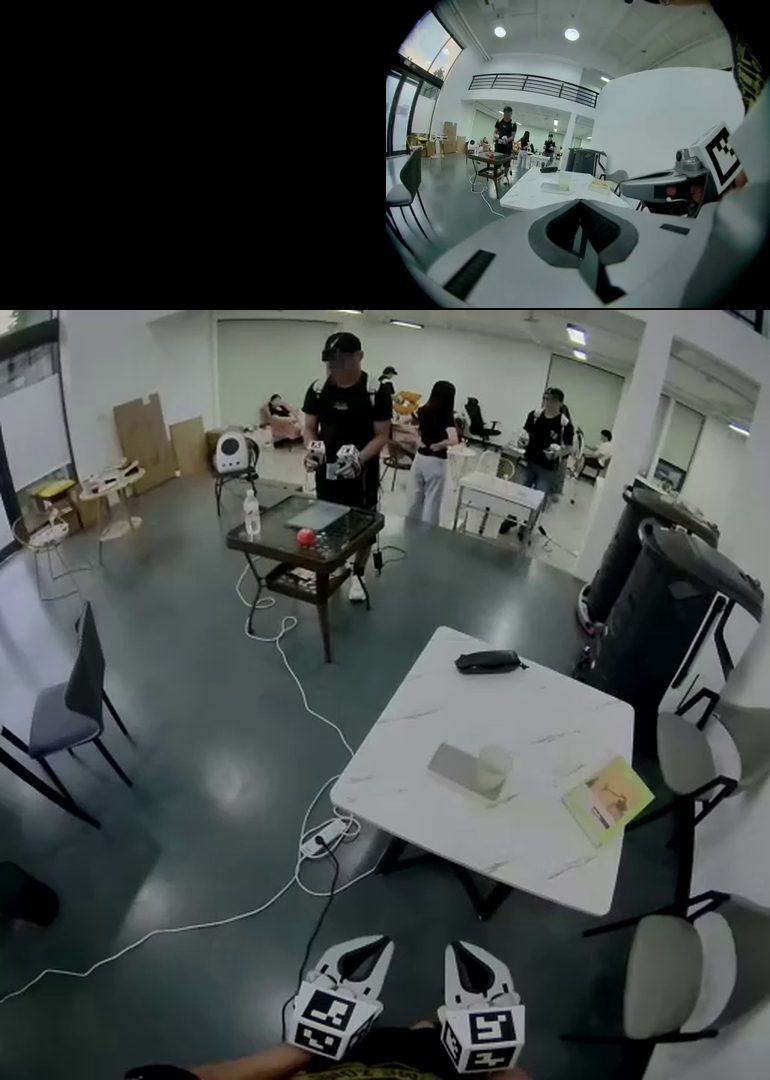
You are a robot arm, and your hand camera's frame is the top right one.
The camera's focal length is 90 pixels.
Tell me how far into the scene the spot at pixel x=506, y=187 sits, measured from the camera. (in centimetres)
161.7
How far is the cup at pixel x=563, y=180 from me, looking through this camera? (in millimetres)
533
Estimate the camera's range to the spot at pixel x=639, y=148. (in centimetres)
139.2
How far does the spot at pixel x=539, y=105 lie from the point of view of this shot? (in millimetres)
2977
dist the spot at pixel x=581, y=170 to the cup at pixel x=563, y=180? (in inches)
51.0
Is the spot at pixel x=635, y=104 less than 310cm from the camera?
yes
